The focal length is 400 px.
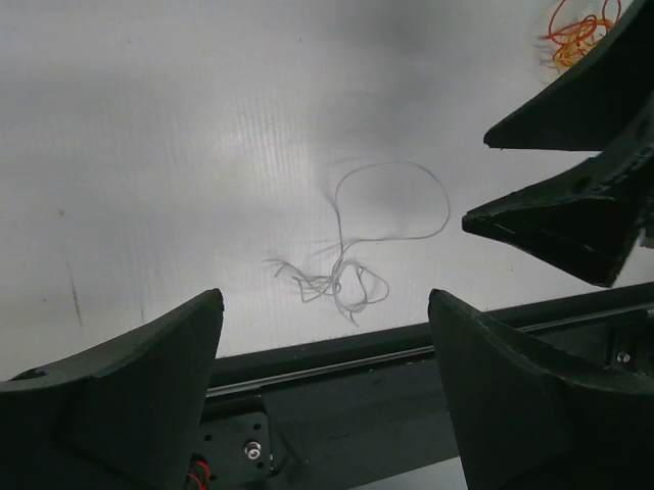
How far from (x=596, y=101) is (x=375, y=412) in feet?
1.001

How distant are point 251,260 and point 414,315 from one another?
161mm

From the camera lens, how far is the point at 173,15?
251 mm

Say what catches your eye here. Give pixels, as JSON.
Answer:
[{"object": "white cable", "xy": [353, 278]}]

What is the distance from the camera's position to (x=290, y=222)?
31.1 centimetres

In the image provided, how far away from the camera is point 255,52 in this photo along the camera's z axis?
0.894 feet

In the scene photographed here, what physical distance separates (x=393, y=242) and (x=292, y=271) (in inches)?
3.58

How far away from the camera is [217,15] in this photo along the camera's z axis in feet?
0.851

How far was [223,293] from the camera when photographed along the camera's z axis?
0.308 m

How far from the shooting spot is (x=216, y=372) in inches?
12.72

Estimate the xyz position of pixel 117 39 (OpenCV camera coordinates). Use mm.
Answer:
(-132, -131, 245)

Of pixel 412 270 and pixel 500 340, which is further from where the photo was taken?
pixel 412 270

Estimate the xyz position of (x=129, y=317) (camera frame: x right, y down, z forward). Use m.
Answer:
(-0.146, 0.049, 0.290)

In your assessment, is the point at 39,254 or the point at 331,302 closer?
the point at 39,254

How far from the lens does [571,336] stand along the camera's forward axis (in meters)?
0.447

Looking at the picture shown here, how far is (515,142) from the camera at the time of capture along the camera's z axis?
258mm

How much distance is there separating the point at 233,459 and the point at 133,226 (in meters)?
0.214

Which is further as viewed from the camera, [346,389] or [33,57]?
[346,389]
